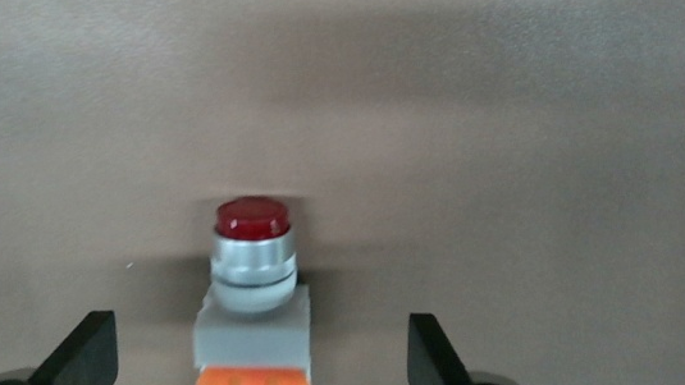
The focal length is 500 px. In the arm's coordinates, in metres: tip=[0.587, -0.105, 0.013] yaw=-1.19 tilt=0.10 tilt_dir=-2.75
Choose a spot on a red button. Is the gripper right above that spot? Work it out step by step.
Red button: pixel (254, 321)
Going straight down, the gripper lands at: (262, 341)
Gap right in the image ~ -0.003 m
Gap up in the image ~ 0.010 m
Image right, in the arm's axes = (cos(yaw), sin(yaw)) = (cos(-1.19), sin(-1.19)) = (0.372, -0.928)
Image up, in the arm's axes = (-sin(yaw), cos(yaw)) = (0.928, 0.372)
Move = gap right * image right + gap up * image up = -0.003 * (0.372, -0.928) + 0.010 * (0.928, 0.372) = (0.008, 0.007) m
Goal = tip + move = (0.587, -0.105) + (0.008, 0.007) = (0.595, -0.098) m
Length of the move = sqrt(0.008**2 + 0.007**2) = 0.011 m
Lined up (within 0.02 m)? 0.011 < 0.02, so yes
